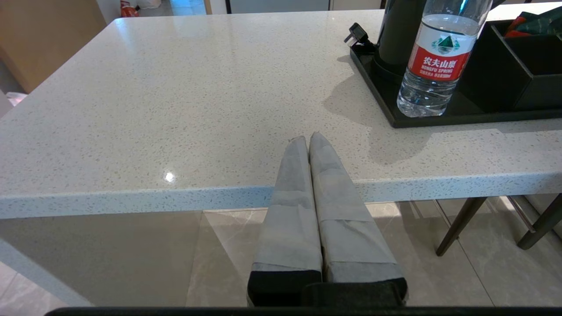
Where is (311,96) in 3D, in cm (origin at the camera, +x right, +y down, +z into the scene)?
(4.7, -9.7, 41.6)

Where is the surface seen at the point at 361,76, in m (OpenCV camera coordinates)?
(0.131, -0.136, 0.447)

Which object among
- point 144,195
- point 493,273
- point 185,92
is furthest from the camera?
point 493,273

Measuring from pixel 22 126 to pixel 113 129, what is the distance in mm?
125

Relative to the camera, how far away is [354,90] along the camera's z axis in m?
0.421

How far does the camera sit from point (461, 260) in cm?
114.4

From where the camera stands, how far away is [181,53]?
1.709 ft

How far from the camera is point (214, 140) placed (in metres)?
0.354

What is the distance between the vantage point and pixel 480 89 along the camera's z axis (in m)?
0.402

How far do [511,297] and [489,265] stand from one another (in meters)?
0.121

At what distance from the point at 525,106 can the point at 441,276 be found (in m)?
0.967

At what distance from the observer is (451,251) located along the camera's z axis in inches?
46.17

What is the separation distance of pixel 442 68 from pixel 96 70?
0.520 metres

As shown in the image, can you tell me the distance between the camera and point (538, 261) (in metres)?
1.112

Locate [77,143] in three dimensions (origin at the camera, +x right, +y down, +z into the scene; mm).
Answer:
(-249, -23, 348)

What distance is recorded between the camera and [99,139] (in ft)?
1.158

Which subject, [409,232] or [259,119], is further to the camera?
[409,232]

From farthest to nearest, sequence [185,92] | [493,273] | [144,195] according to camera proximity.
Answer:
[493,273] > [185,92] > [144,195]

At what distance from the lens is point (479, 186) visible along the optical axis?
30.5 centimetres

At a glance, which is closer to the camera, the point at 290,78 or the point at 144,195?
the point at 144,195

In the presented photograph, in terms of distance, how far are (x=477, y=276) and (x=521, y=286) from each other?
5.99 inches

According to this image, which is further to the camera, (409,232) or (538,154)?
(409,232)

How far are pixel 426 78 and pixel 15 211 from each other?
48.0 centimetres
